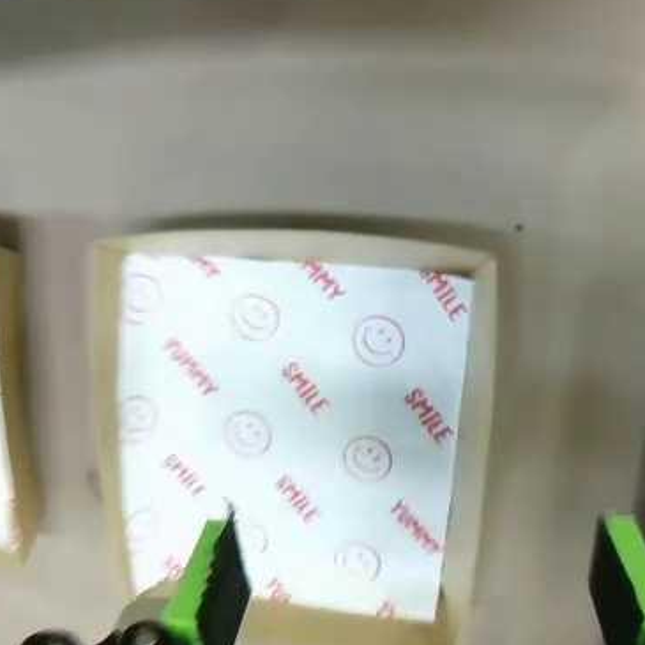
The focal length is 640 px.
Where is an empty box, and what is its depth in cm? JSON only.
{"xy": [295, 419], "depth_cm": 22.6}
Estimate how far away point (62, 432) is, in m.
0.244
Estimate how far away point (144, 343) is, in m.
0.218
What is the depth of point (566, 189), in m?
0.200
